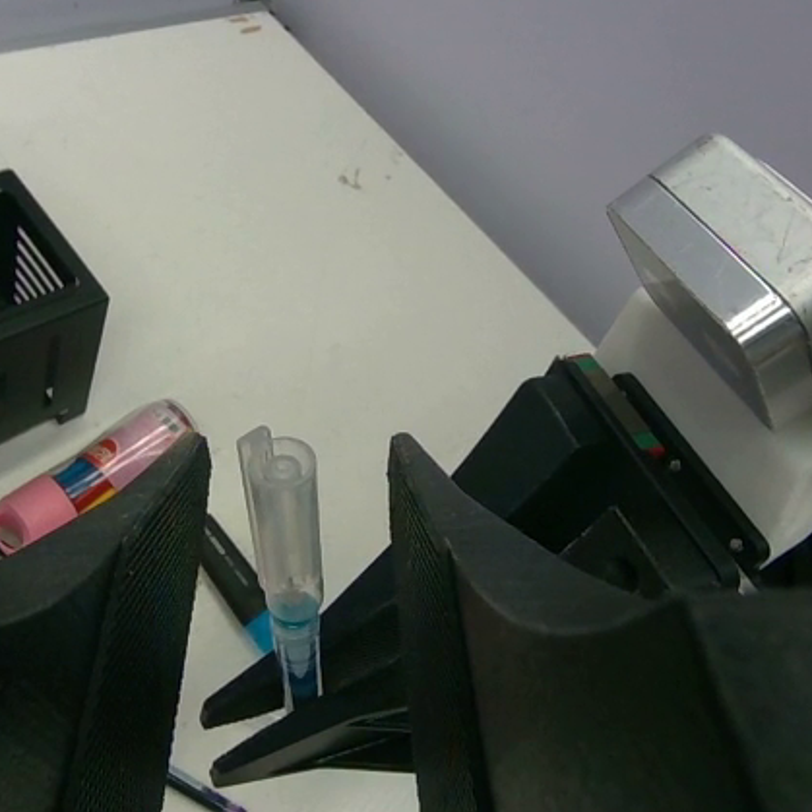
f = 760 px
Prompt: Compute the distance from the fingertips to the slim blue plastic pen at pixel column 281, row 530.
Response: around 0.021 metres

